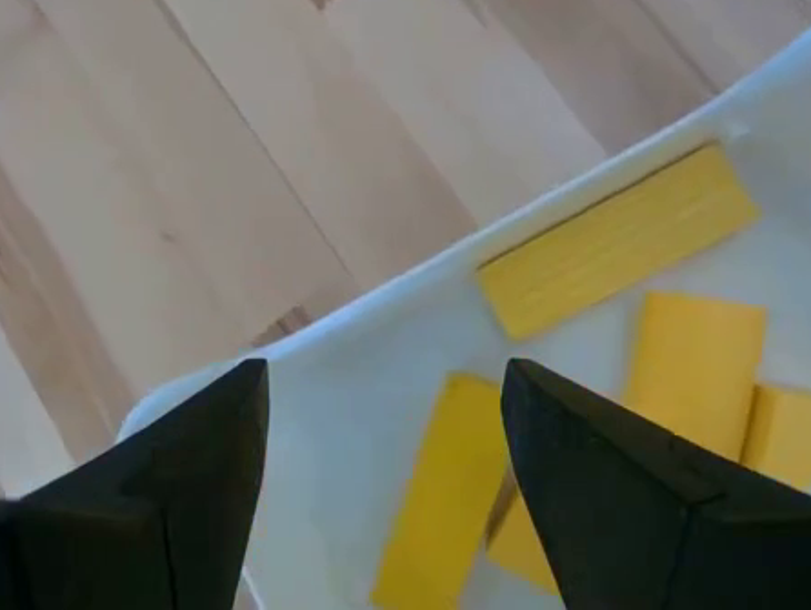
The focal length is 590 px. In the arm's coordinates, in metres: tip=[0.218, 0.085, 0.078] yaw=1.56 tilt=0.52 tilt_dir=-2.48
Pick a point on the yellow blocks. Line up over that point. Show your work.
Yellow blocks: pixel (617, 235)
Where the gripper would land: (453, 353)
Offset right in the picture ~ 0.049 m
Offset up in the picture ~ 0.037 m
Picture right, in the arm's axes = (cos(yaw), sin(yaw)) = (cos(1.56), sin(1.56)) = (0.011, 1.000)
Picture up, in the arm's axes = (-sin(yaw), cos(yaw)) = (-1.000, 0.011)
Move = offset right * picture right + offset up * picture up = 0.049 * (0.011, 1.000) + 0.037 * (-1.000, 0.011) = (-0.036, 0.049) m
New position = tip + move = (0.218, 0.085) + (-0.036, 0.049) = (0.182, 0.134) m
Length of the move = sqrt((-0.036)**2 + 0.049**2) = 0.061 m
Already lined up (within 0.02 m)? 0.061 >= 0.02, so no
